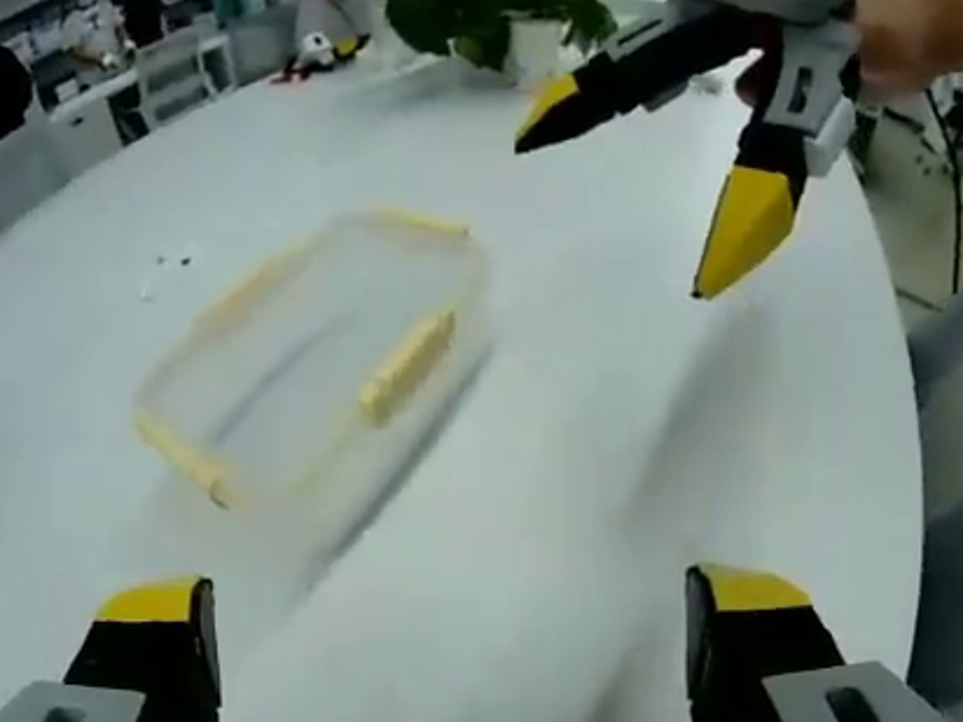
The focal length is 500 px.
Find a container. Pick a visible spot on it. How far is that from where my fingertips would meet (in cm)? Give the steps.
Where the fingertips would meet: pixel (441, 538), depth ≈ 12.4 cm
Container: pixel (302, 393), depth ≈ 28.1 cm
Ahead = object depth - fingertip depth = 28.1 - 12.4 = 15.7 cm
Right of the fingertips ≈ -8.5 cm
Down from the fingertips ≈ -2.4 cm
Straight-line distance = √(ahead² + right² + down²) = √(15.7² + (-8.5)² + (-2.4)²) = 18.0 cm
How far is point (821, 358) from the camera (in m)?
0.265
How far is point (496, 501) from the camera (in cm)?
22.4
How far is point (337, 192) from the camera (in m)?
0.467
